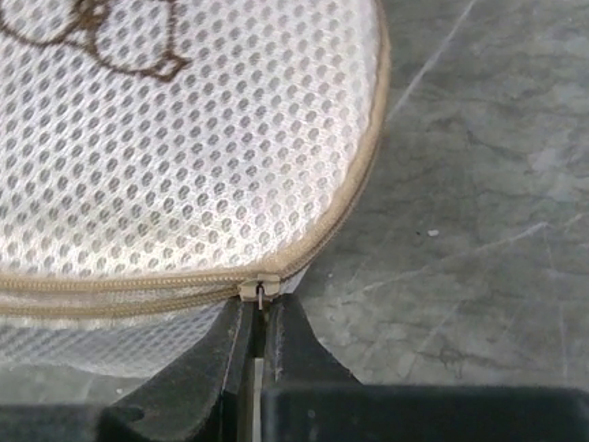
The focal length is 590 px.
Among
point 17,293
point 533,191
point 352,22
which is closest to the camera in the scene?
point 17,293

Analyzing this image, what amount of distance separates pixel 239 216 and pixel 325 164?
25mm

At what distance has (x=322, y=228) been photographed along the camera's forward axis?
14.1 centimetres

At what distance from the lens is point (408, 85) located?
0.918 ft

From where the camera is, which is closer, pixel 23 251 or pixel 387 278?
pixel 23 251

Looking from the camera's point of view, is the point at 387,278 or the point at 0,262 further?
the point at 387,278

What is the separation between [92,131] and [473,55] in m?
0.195

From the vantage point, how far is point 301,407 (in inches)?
1.31

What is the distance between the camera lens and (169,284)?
0.141 m

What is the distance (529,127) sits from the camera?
0.862ft

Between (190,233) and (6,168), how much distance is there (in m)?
0.049

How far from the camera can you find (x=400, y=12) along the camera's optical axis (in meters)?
0.292

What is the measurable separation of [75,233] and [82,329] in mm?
25

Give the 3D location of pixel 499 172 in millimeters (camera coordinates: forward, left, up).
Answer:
(260, -90, 21)

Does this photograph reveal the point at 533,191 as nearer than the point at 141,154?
No

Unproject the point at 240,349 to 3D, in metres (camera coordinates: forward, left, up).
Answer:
(0.101, 0.009, -0.022)

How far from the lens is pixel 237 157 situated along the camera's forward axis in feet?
0.486

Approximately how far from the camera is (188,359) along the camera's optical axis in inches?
3.81

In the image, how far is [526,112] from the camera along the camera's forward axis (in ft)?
0.870

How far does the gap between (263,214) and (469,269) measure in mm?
136

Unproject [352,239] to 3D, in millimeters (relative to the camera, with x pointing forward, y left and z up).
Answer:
(265, -26, -8)

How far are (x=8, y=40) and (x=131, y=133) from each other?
0.040 meters

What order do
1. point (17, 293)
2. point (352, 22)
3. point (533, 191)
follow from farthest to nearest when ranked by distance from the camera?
point (533, 191) → point (352, 22) → point (17, 293)
